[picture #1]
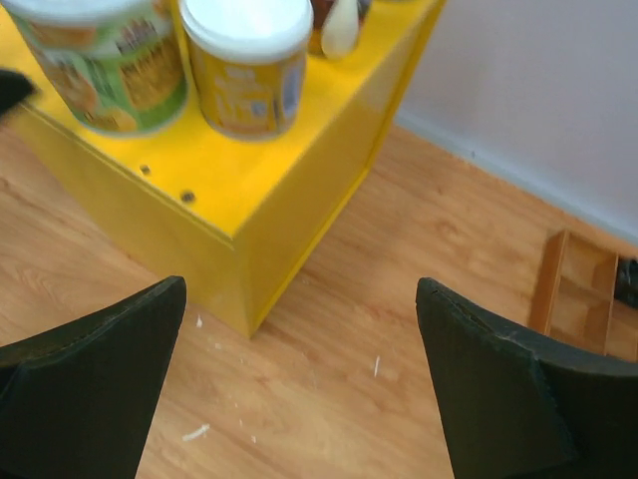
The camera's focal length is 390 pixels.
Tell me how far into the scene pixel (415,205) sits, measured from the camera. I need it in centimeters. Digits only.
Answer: 65.7
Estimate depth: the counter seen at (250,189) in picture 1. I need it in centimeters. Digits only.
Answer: 23.3
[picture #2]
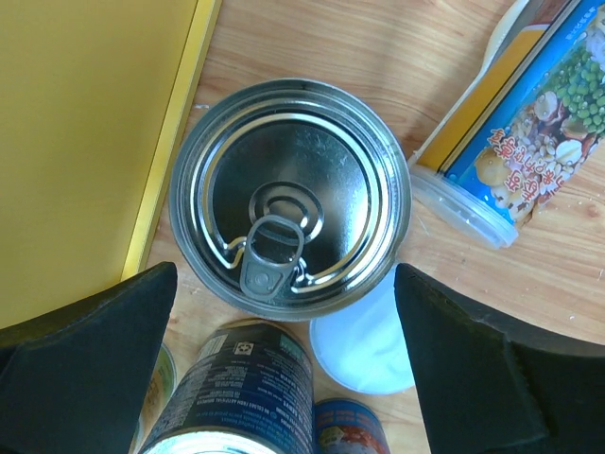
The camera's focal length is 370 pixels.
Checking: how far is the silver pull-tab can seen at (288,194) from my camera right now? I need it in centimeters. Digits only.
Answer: 13.0
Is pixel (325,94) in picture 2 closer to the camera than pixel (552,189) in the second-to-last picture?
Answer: yep
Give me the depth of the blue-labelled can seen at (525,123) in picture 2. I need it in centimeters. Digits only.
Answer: 17.0
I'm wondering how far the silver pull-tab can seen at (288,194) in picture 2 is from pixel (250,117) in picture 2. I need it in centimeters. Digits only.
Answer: 2.9
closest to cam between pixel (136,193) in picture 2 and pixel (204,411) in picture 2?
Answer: pixel (204,411) in picture 2
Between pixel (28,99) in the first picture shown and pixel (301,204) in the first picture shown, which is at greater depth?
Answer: pixel (301,204) in the first picture shown
